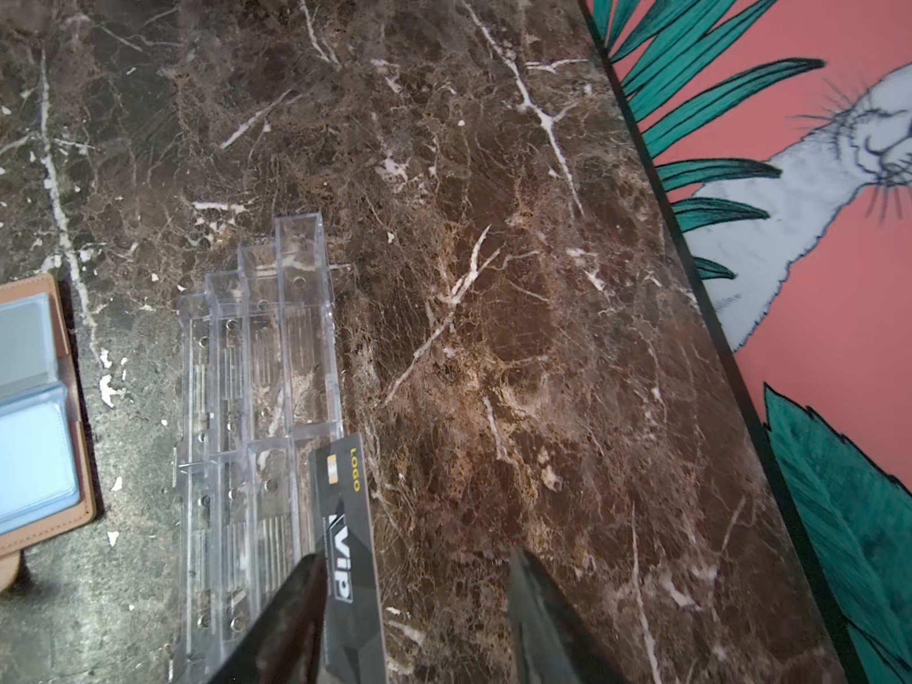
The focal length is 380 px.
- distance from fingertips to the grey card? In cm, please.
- Distance is 7.6 centimetres.
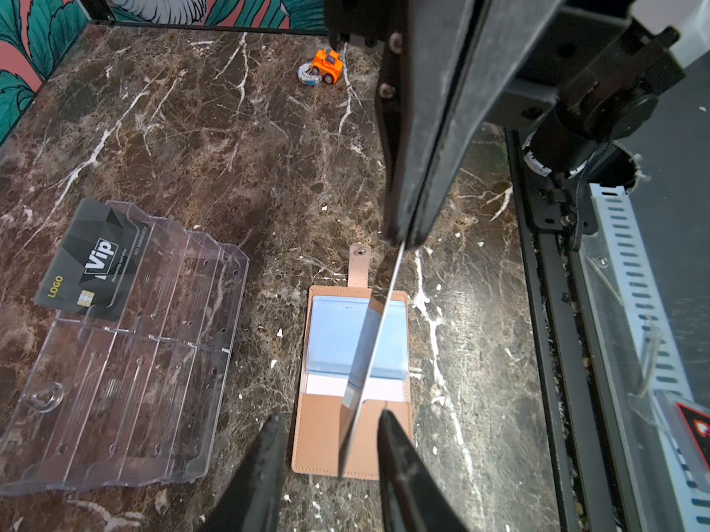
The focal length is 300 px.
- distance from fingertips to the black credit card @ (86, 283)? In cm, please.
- Distance is 24.3 centimetres.
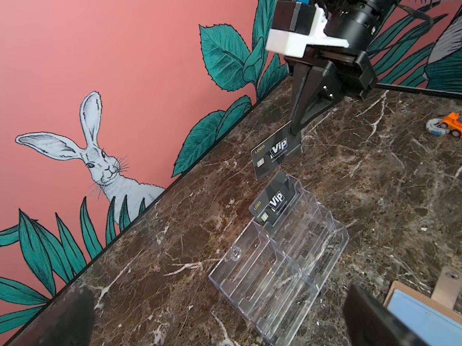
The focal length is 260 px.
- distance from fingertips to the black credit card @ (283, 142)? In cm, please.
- Distance is 27.2 centimetres.
